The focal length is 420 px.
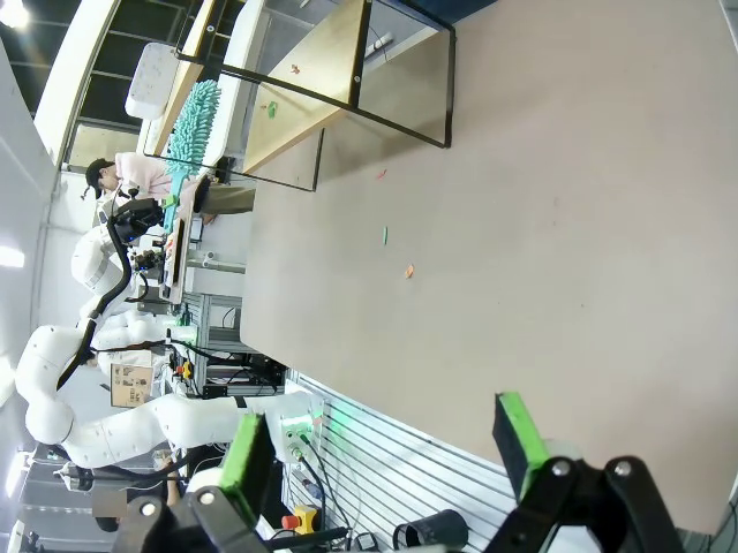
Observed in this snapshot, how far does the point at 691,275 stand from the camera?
0.885 ft

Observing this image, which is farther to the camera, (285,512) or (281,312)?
(285,512)

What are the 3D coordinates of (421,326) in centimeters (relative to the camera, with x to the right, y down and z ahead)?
(6.9, 5.5, 54.6)

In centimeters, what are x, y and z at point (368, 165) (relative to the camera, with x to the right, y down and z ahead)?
(-0.2, -20.5, 69.3)

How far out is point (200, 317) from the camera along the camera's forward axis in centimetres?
229.0

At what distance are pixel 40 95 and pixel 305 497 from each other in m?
5.819

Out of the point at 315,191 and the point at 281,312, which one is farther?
the point at 281,312

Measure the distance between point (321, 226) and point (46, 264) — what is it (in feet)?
18.363

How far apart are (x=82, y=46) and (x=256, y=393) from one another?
519.7cm

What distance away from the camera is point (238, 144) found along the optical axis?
1.807 m

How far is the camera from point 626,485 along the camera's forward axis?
0.080 m

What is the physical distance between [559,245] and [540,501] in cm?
35.0

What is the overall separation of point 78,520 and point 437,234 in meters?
4.835

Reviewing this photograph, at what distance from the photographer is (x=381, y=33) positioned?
6.918ft

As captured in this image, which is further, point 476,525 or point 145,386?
point 145,386

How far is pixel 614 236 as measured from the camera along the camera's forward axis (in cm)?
33.5

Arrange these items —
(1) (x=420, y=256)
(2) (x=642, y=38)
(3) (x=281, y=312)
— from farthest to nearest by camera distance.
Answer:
(3) (x=281, y=312), (1) (x=420, y=256), (2) (x=642, y=38)

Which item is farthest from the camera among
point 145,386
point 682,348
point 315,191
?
point 145,386

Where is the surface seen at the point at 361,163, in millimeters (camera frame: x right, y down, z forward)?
(-14, -216, 713)

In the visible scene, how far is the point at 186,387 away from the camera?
7.989 feet

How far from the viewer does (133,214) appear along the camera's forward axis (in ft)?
2.868

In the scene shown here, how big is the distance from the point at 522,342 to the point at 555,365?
1.83 inches

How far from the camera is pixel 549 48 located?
1.306ft
